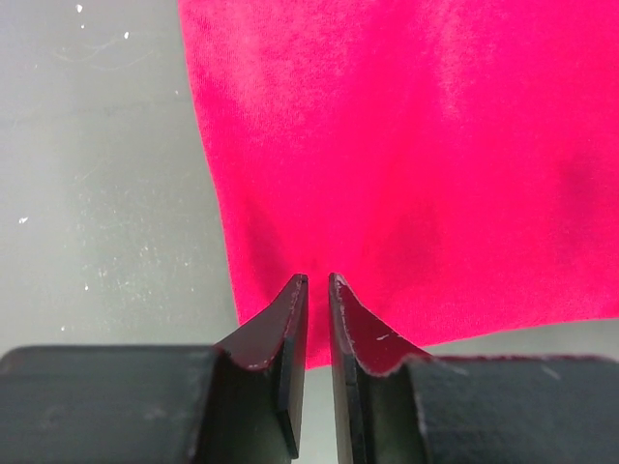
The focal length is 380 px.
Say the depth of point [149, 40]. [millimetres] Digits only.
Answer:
154
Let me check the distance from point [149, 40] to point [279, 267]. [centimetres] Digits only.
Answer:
10.8
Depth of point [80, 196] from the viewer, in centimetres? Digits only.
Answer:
16.4
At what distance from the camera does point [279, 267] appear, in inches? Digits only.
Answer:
5.9
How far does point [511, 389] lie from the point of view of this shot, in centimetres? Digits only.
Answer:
3.2
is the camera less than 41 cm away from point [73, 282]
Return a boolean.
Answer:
True
